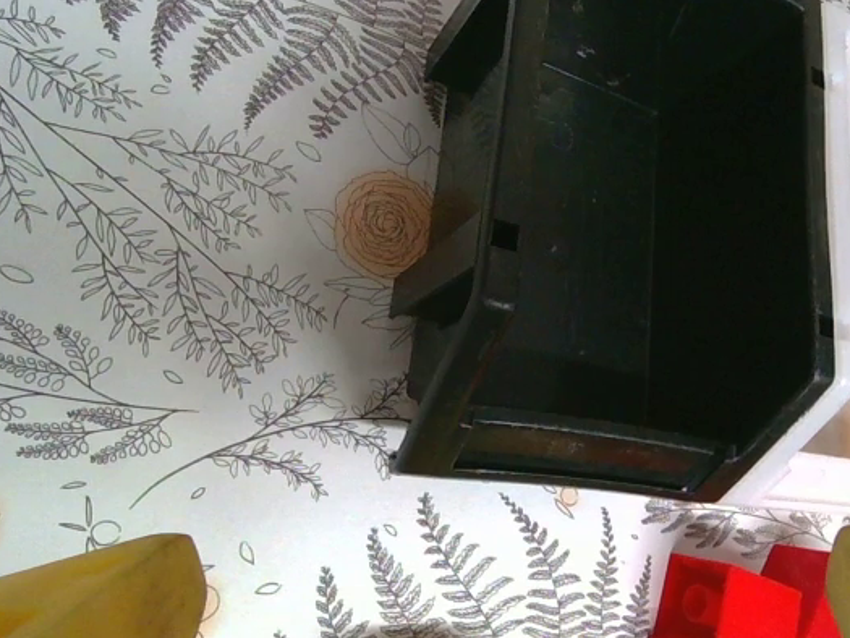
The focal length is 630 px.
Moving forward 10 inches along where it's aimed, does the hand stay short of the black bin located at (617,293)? Nope
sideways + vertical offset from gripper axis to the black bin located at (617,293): Right by 1.7 inches / down by 1.1 inches
